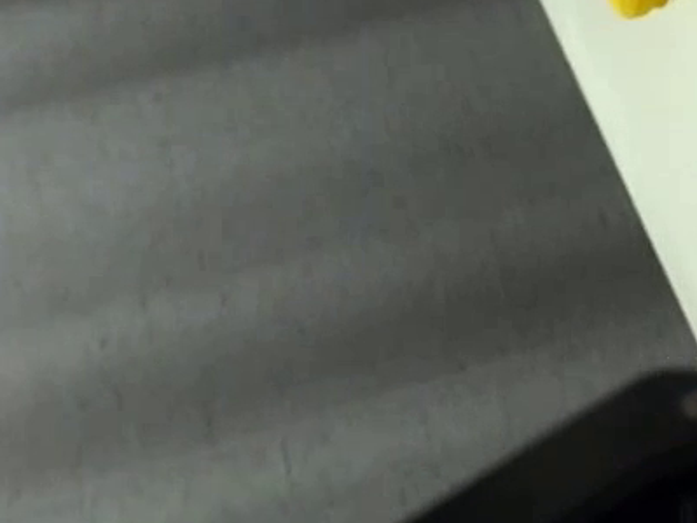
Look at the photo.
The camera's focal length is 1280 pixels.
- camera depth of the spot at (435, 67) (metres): 1.36
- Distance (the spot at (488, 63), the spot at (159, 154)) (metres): 0.34
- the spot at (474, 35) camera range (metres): 1.37
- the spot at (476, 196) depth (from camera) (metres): 1.26
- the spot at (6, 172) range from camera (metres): 1.39
